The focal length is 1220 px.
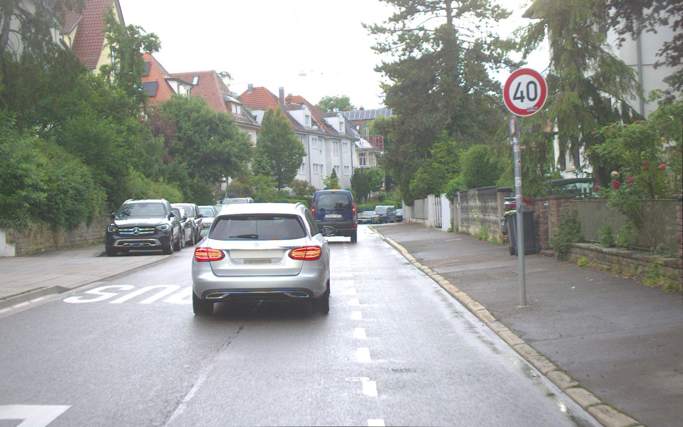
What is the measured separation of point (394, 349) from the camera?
39.1 ft

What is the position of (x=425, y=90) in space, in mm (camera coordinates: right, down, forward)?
(4395, -5985, 62011)

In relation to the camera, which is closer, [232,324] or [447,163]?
[232,324]

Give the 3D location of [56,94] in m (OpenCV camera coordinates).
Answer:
(-11.47, -4.61, 49.45)

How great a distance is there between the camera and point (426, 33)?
61224mm

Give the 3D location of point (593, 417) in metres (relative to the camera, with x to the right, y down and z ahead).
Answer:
(1.72, 1.40, 8.23)

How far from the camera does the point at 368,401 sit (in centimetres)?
903

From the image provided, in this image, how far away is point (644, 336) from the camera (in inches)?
446

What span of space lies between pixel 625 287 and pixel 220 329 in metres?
5.34

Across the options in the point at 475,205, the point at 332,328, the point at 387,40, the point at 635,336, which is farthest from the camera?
the point at 387,40

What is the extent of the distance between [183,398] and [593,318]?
18.1 feet

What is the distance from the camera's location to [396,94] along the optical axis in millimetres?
66254

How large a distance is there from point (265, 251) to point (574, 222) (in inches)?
365

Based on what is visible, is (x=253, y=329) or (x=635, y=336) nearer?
(x=635, y=336)

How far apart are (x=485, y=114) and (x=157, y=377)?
58.2 meters

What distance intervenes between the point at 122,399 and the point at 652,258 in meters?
9.42

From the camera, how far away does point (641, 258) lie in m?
17.4

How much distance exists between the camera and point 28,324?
46.8ft

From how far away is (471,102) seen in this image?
6388 cm

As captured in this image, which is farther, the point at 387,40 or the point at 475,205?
the point at 387,40

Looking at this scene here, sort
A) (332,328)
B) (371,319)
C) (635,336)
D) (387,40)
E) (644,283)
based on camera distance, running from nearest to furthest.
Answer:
1. (635,336)
2. (332,328)
3. (371,319)
4. (644,283)
5. (387,40)

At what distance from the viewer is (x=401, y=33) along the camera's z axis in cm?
6377

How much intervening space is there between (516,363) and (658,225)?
7168 millimetres
